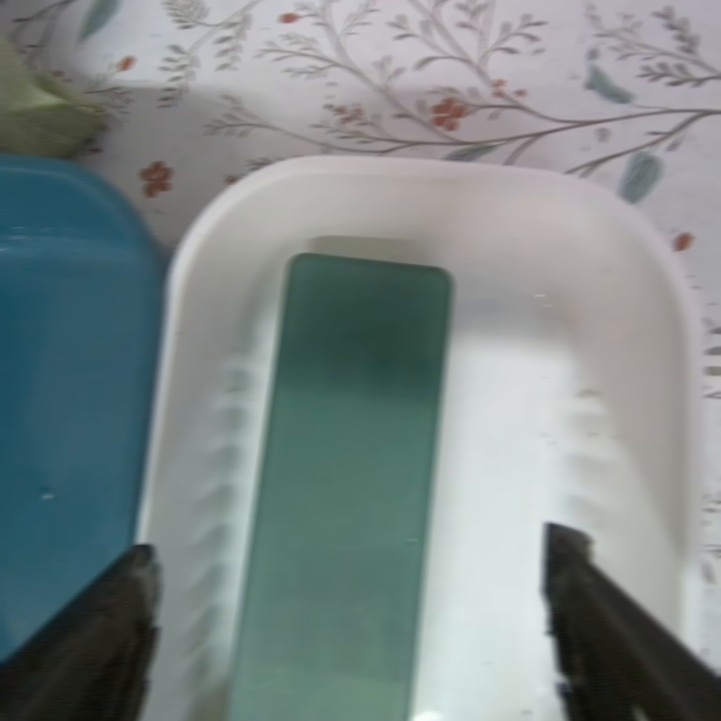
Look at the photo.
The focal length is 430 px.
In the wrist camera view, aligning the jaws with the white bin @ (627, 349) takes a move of 10 cm right and 1 cm up.
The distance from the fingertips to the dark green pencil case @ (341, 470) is 7 cm.
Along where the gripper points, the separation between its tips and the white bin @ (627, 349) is 7 cm.
